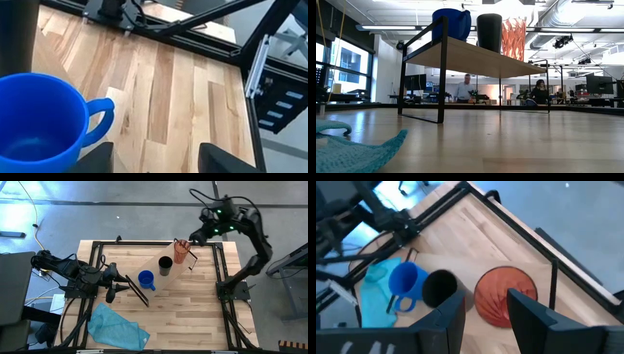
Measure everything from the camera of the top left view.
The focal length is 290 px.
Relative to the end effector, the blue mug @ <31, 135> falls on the left.
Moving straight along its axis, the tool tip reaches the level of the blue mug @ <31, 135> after 16 cm.
